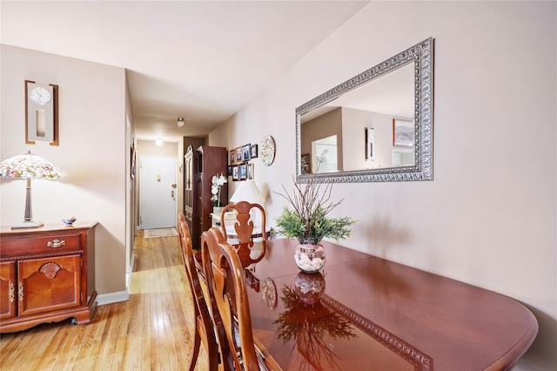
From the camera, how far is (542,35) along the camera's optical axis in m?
0.94

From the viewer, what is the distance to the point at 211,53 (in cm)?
236

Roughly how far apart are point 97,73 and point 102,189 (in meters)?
1.20

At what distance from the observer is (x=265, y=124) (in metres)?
3.19

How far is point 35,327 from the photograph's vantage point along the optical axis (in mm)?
2104

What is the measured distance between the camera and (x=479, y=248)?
1102 millimetres

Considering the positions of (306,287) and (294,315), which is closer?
(294,315)

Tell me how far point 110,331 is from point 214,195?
8.37 feet

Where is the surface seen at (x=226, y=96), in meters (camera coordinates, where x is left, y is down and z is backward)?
(0.74, -1.27, -3.49)

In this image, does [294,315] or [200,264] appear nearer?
[294,315]

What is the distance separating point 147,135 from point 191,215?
2.61 metres

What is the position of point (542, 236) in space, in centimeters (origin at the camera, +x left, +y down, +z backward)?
(-100, 19, -93)

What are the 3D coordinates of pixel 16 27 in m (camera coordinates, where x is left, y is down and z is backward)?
(2.08, -1.25, -1.94)

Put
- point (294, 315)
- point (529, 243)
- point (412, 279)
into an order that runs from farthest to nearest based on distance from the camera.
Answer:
1. point (412, 279)
2. point (529, 243)
3. point (294, 315)

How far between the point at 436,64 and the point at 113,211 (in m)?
3.04

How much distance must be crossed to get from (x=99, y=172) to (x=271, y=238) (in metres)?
1.97

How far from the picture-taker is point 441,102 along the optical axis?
1243 millimetres

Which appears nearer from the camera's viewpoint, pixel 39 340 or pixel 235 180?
pixel 39 340

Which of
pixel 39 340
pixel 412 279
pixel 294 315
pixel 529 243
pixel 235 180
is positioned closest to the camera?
pixel 294 315

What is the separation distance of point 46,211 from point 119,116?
115 centimetres

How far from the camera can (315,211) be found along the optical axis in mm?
1247

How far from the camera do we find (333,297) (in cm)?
96

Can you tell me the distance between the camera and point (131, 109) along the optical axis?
12.8 ft
